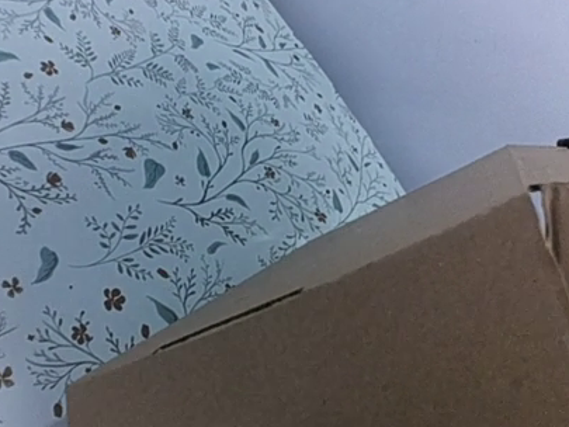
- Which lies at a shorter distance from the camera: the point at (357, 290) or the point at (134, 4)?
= point at (357, 290)
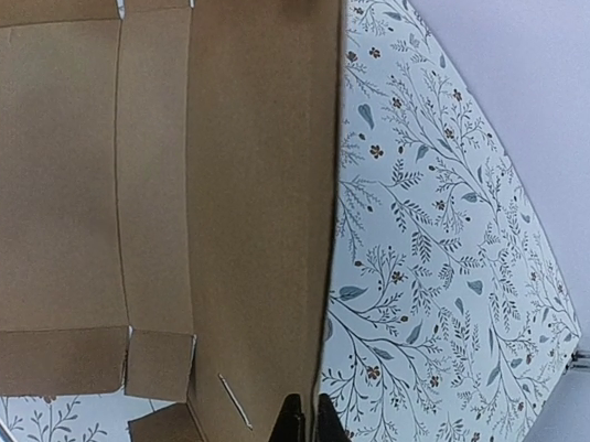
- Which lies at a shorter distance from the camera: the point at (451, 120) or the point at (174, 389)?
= point at (174, 389)
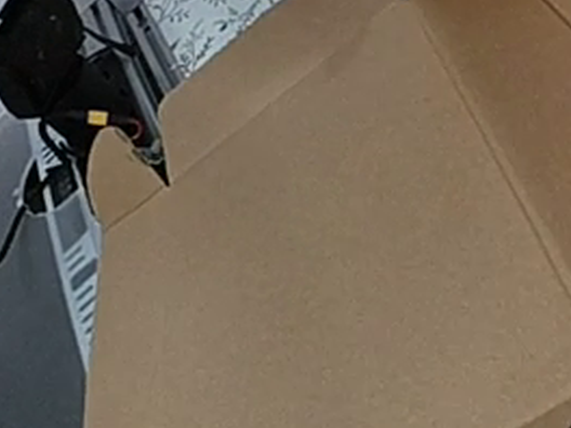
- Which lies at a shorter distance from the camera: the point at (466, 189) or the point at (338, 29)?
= point at (466, 189)
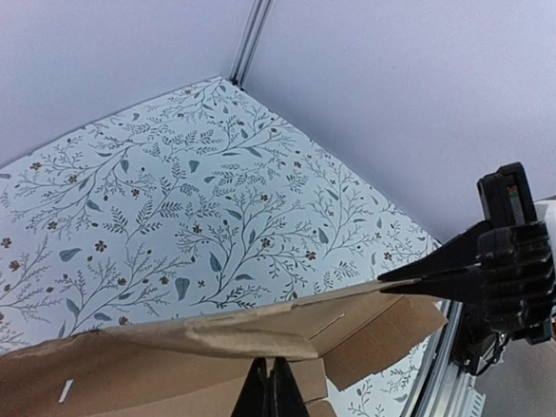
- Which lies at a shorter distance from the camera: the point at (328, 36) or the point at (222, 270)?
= point at (222, 270)
